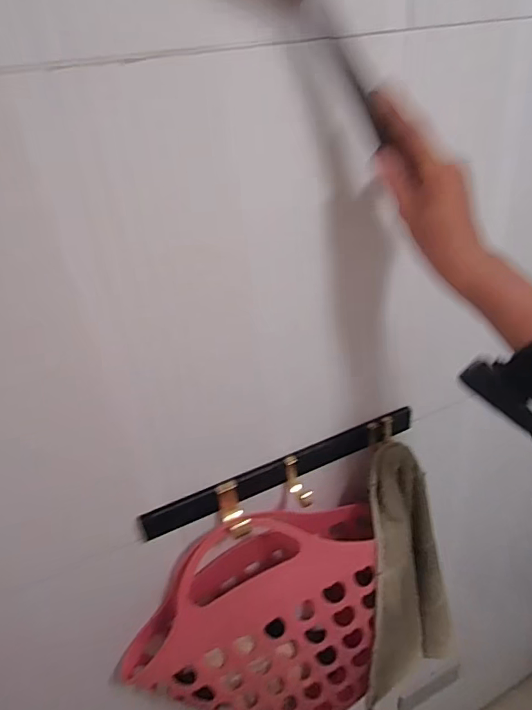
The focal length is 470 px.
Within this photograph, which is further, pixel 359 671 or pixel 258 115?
pixel 359 671

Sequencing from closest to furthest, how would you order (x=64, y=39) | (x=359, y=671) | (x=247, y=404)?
1. (x=64, y=39)
2. (x=247, y=404)
3. (x=359, y=671)

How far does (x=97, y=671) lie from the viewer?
2.143 ft

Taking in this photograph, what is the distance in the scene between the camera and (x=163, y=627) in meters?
0.561

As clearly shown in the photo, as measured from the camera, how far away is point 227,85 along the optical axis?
0.364 meters

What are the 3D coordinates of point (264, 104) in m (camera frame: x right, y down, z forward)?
(-0.002, -0.205, 0.377)

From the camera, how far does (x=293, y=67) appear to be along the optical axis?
0.364 metres

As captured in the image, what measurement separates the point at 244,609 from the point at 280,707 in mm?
131

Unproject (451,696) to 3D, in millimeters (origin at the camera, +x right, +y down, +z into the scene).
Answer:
(475, 870, 1217)

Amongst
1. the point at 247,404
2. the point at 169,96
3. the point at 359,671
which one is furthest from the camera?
the point at 359,671

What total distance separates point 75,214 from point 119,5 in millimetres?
146

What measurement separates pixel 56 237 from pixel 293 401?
289 millimetres

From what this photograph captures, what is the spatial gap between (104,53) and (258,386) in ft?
1.069

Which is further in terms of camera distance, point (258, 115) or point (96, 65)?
point (258, 115)

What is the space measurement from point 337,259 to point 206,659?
46.8cm

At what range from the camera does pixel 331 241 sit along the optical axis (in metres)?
0.458

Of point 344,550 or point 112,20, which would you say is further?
point 344,550

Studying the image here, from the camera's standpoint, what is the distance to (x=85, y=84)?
0.324 m

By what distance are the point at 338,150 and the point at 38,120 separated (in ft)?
0.785

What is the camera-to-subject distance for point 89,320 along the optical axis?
41.6 cm

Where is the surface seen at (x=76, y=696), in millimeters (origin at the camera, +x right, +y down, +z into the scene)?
(-252, 454, 630)

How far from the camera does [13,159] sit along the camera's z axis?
32.4cm

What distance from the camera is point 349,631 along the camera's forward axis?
554 millimetres
